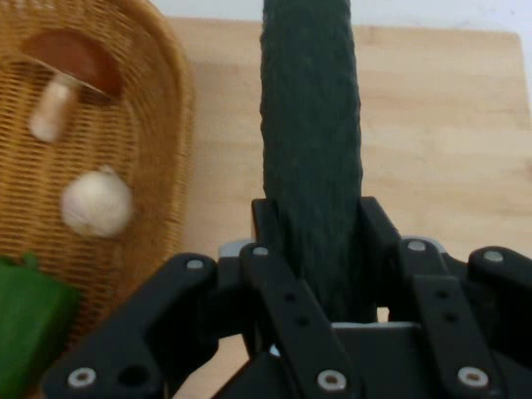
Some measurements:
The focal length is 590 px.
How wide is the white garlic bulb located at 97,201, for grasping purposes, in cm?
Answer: about 4.7 centimetres
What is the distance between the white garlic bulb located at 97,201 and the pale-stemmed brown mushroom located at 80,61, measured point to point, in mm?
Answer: about 100 millimetres
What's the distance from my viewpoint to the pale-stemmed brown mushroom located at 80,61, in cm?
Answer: about 41.3 centimetres
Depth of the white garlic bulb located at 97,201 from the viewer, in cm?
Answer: about 39.1 centimetres
